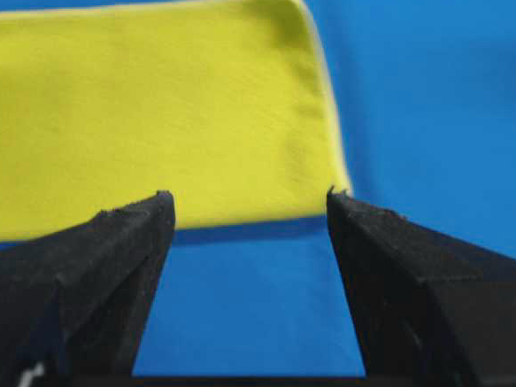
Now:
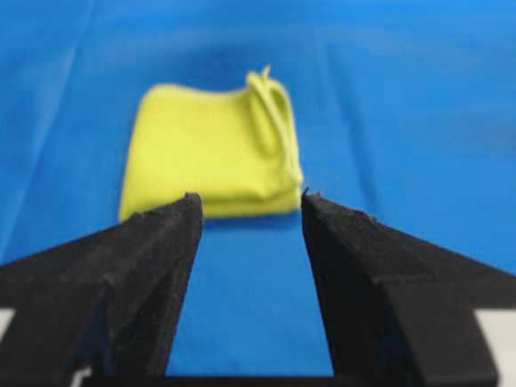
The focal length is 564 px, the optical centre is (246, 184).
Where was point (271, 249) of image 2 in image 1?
[219, 286]
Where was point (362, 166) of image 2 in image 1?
[355, 135]
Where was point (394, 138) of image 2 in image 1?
[404, 82]
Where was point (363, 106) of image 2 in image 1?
[358, 20]
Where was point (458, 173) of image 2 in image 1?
[497, 145]
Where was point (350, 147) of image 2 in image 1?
[337, 99]
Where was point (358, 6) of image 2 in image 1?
out of view
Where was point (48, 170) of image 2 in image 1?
out of view
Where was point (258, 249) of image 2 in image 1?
[199, 287]
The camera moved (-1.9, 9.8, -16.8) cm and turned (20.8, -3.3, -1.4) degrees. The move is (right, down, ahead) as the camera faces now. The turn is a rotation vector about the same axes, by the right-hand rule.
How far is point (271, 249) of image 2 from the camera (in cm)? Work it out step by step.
Same point in image 1: (219, 286)
Lens distortion: small
Corrected for the turn = (219, 286) rotated by (-20.8, 3.3, 1.4) degrees = (245, 523)
Parallax in y = 523 - 249 = 274 px
Pixels from centre = 523 - 184 = 339 px
Depth = (focal length * move down - pixels from centre * move ahead) / parallax = (564 * 9.8 - 339 * (-16.8)) / 274 = (5527.2 - (-5695.2)) / 274 = 11222.4 / 274 = 41.0 cm
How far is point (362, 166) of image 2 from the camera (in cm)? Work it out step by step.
Same point in image 1: (355, 135)
Lens distortion: small
Corrected for the turn = (355, 135) rotated by (-20.8, 3.3, 1.4) degrees = (393, 348)
Parallax in y = 348 - 166 = 182 px
Pixels from centre = 348 - 184 = 164 px
Depth = (focal length * move down - pixels from centre * move ahead) / parallax = (564 * 9.8 - 164 * (-16.8)) / 182 = (5527.2 - (-2755.2)) / 182 = 8282.4 / 182 = 45.5 cm
